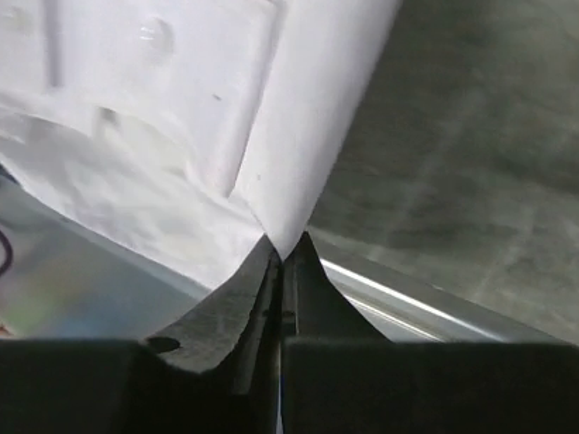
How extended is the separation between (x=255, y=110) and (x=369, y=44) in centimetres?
5.1

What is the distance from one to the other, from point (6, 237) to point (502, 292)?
0.503m

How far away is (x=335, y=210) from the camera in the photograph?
21.2 cm

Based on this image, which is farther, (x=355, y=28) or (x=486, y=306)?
(x=486, y=306)

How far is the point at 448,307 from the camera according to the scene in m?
0.207

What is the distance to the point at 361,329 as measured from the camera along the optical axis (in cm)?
8.2

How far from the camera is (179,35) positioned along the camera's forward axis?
0.184 meters

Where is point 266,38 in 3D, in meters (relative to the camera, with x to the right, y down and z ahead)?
(-0.007, -0.053, 0.160)

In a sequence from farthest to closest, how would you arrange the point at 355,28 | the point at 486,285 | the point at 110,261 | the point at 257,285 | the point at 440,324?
the point at 110,261 > the point at 440,324 > the point at 486,285 > the point at 355,28 > the point at 257,285

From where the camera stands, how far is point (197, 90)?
18.9 cm

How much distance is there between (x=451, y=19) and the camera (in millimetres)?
133

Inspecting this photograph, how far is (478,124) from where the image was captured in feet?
0.486

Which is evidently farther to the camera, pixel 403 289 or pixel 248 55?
pixel 403 289

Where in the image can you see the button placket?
[148,35]

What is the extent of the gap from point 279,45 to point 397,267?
0.098 m

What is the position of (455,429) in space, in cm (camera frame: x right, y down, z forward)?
(0.9, 1.2, 3.1)

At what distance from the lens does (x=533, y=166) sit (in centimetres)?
14.7

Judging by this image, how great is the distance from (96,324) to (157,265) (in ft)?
0.750
